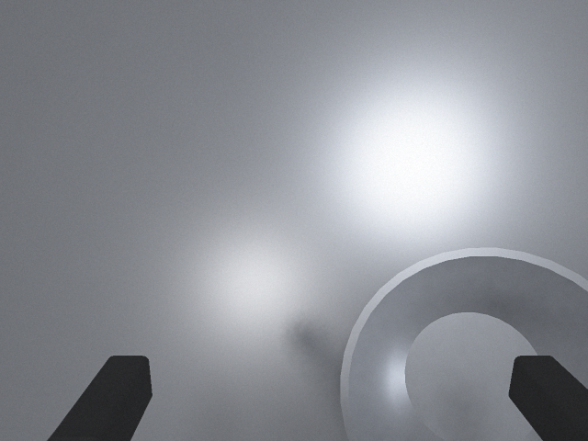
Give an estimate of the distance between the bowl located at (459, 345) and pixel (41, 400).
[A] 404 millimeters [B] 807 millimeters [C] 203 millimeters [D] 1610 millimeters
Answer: C
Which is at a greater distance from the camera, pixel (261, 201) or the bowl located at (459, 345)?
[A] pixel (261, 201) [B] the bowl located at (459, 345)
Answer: A
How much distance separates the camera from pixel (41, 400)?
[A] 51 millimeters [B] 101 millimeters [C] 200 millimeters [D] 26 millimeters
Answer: C
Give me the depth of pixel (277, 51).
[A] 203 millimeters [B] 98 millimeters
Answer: A
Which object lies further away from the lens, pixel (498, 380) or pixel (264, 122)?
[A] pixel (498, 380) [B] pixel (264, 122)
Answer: B
